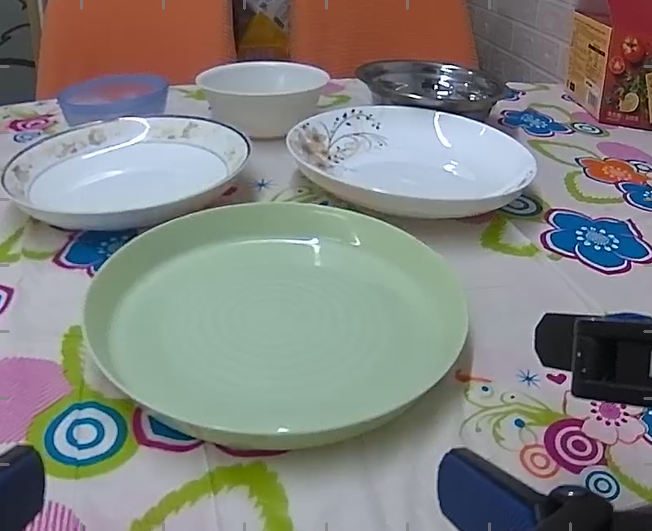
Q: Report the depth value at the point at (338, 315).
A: 29.6 centimeters
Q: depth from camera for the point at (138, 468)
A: 20.9 centimeters
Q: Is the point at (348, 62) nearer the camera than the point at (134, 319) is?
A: No
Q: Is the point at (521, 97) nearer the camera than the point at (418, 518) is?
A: No
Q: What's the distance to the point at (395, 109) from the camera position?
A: 49.0 centimeters
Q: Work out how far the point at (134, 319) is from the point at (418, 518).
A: 16.4 centimeters
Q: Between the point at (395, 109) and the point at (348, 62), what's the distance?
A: 62.9 centimeters
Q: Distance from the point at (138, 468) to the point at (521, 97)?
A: 61.3 centimeters
